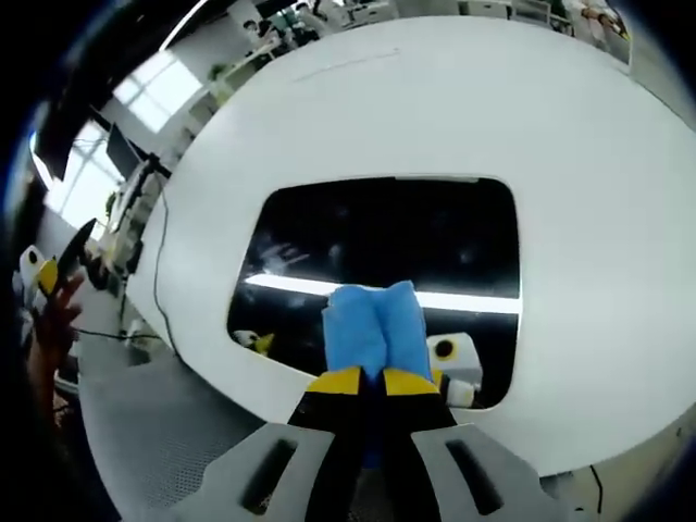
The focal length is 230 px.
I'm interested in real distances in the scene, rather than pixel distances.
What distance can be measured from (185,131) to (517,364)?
533.3 centimetres

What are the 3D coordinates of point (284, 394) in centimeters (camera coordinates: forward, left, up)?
(14.4, 5.6, -9.4)

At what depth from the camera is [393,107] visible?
22.3 centimetres

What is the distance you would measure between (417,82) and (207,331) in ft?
1.327

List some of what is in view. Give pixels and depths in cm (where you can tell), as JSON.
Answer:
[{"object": "blue cleaning cloth", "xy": [375, 326], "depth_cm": 11.1}, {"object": "white table", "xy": [566, 131]}, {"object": "dark rectangular mirror", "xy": [381, 245]}]

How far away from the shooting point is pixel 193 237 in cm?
27.4

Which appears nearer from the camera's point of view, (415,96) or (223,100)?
(415,96)

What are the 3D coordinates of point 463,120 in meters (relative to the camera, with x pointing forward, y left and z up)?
(0.182, -0.105, 0.149)

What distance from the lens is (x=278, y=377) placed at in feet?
0.491

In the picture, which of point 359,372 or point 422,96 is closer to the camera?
point 359,372

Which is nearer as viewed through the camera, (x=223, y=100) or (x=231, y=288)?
(x=231, y=288)

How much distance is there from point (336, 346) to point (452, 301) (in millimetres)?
72

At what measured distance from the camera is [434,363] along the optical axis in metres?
0.118

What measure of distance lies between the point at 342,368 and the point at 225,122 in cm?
71.0

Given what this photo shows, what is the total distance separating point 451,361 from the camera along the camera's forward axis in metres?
0.115

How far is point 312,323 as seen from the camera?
15.4cm

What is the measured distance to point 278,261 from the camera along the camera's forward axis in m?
0.186

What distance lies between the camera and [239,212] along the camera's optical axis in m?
0.243
